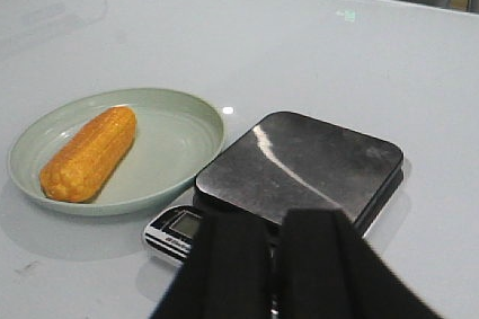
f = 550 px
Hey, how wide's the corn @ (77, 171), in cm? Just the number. 4.7
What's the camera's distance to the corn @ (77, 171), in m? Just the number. 0.460
